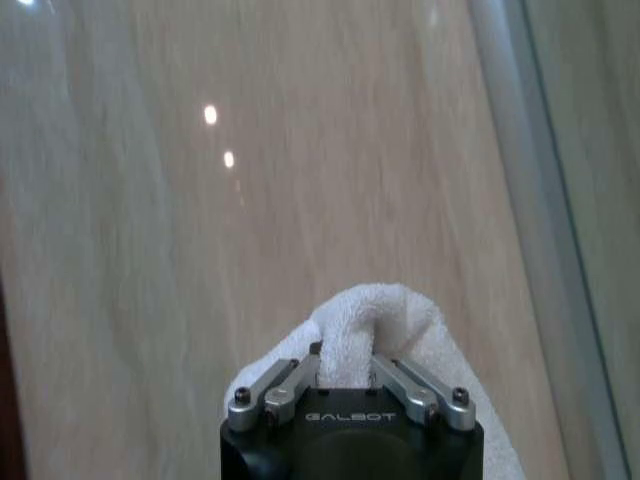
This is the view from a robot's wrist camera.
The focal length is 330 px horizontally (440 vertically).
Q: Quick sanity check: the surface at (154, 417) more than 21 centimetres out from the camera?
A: yes
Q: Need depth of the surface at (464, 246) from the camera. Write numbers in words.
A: thirty-one centimetres
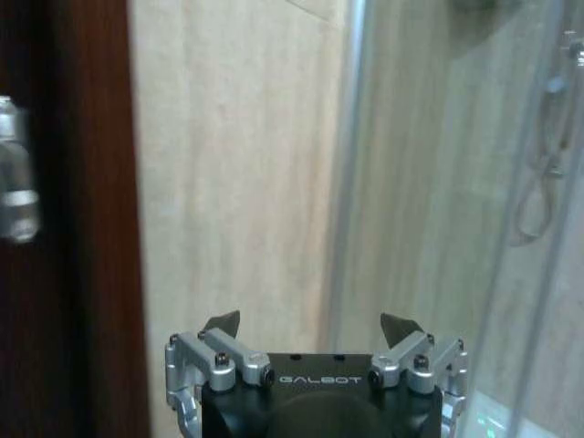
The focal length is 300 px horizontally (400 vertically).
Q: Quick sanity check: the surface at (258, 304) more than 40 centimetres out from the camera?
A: yes
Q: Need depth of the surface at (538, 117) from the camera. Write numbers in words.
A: one hundred nineteen centimetres
